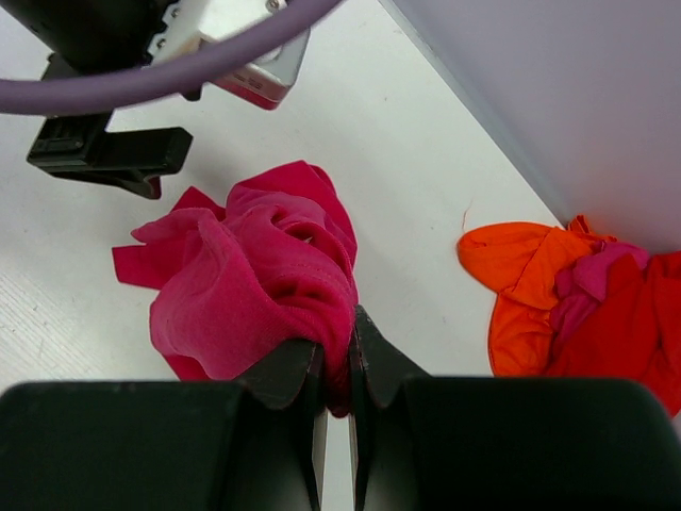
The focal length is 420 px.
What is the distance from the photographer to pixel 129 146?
0.215 meters

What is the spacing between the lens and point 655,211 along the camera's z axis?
0.536 m

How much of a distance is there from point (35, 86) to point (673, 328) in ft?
2.065

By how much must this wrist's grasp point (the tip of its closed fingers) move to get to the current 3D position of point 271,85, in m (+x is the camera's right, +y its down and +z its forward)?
(-0.029, -0.094, 0.034)

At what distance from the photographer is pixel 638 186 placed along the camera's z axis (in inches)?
20.77

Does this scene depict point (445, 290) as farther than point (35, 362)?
Yes

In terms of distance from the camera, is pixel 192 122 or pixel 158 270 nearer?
pixel 158 270

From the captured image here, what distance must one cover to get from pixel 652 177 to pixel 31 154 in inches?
24.40

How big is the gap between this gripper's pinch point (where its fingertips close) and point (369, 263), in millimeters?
371

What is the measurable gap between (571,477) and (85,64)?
25.4cm

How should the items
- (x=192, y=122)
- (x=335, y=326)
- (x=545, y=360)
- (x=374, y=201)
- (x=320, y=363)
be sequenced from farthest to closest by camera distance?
(x=545, y=360) → (x=374, y=201) → (x=192, y=122) → (x=335, y=326) → (x=320, y=363)

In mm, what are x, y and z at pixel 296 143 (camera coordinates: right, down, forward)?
(-49, -132, 502)

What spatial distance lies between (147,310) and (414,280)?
314 millimetres

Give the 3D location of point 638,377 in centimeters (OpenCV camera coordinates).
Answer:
(34.6, 14.2, 47.5)

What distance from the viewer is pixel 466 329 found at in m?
0.554

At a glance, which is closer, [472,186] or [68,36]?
[68,36]

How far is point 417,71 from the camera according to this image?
1.857ft

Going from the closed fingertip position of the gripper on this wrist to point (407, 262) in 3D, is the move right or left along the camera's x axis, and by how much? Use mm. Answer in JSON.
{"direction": "right", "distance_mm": 89}

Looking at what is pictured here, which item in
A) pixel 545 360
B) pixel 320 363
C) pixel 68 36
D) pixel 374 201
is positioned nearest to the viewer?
pixel 320 363

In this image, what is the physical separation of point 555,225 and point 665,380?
0.797 ft

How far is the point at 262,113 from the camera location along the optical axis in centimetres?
49.2

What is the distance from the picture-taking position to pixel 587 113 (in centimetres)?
50.3

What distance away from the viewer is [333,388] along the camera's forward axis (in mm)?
118

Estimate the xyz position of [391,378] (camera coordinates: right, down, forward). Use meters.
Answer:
(0.010, 0.024, 0.081)

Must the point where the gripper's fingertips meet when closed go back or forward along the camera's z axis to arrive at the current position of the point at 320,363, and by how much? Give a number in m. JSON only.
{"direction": "back", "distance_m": 0.048}

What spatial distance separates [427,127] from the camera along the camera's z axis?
56.2 cm

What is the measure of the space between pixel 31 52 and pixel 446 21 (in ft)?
1.591
